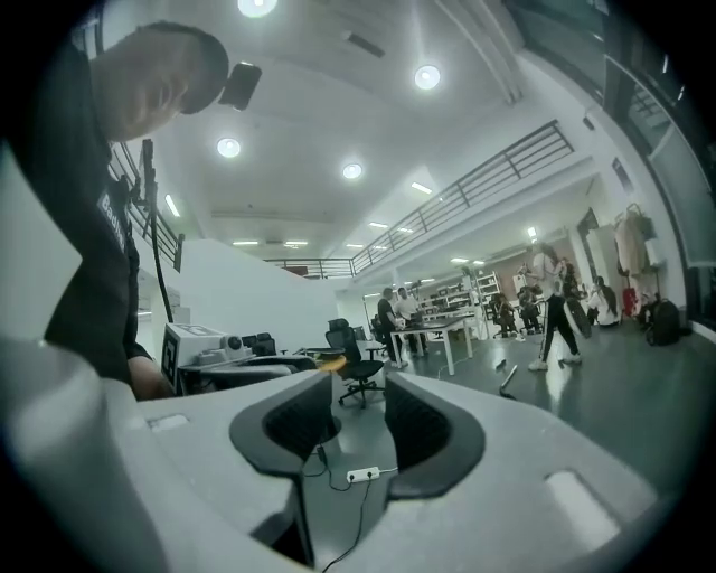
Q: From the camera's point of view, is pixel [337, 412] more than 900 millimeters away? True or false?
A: true
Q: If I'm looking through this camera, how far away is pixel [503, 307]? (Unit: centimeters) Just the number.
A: 343.3
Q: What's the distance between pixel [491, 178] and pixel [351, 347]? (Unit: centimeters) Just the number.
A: 421.4
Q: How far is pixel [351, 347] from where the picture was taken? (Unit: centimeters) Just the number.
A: 240.5
